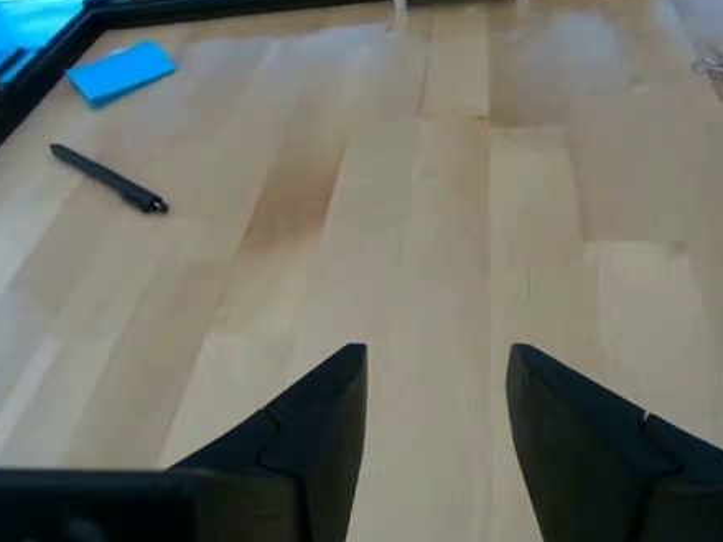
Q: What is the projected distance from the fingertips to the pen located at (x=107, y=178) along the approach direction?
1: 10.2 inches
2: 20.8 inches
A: 1
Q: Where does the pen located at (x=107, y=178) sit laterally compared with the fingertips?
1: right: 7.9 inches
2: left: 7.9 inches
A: 2
